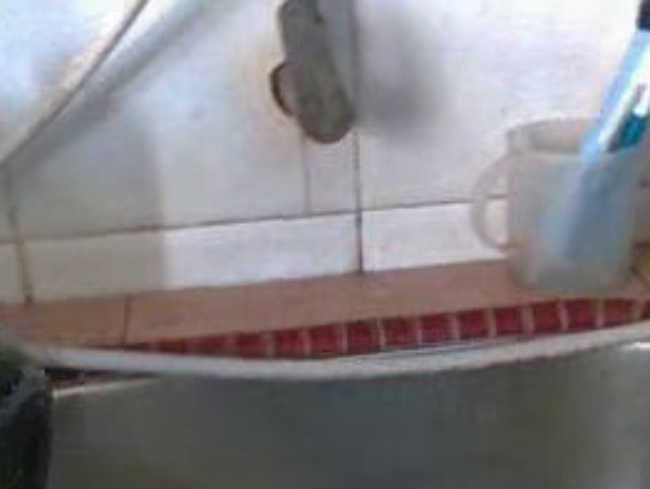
What is the Euclidean distance between the spot at (437, 361) and the spot at (604, 299) in centimeters? -> Roughly 10.1 cm.
How far off is the spot at (437, 361) from whoever took this picture in centimeters? -> I'd say 48.4 cm.
I want to know how far the spot at (408, 338) is from the spot at (291, 70). In centimeters, please. -> ~14.3 cm
depth from camera for the spot at (291, 70)
In centimeters, please. -> Roughly 46.0 cm from the viewpoint.
